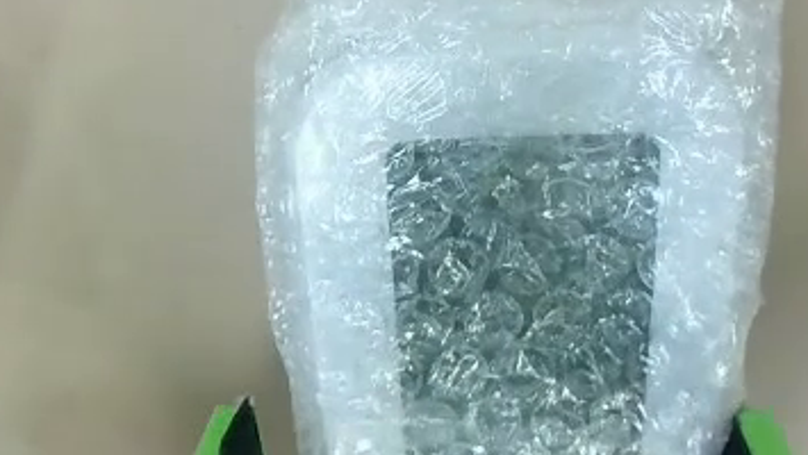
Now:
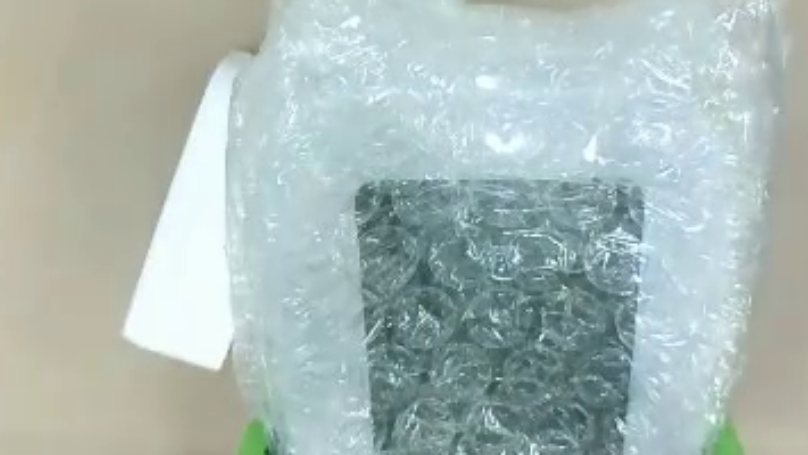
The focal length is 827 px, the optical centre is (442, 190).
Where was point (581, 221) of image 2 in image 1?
moved
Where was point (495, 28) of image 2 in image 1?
moved
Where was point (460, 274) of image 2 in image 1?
moved
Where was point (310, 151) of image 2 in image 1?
moved
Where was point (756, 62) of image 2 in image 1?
moved
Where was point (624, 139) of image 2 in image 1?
moved
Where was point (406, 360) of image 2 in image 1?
moved
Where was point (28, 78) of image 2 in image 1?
out of view
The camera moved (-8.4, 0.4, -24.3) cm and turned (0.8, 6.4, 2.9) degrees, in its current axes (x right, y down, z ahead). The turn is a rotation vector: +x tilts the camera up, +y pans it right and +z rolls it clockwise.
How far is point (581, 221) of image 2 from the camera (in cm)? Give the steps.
In image 1: it moved, so can't triangulate
Depth by eye ≈ 10.5 cm
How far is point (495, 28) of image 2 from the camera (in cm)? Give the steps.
In image 1: it moved, so can't triangulate
Depth by eye ≈ 10.3 cm
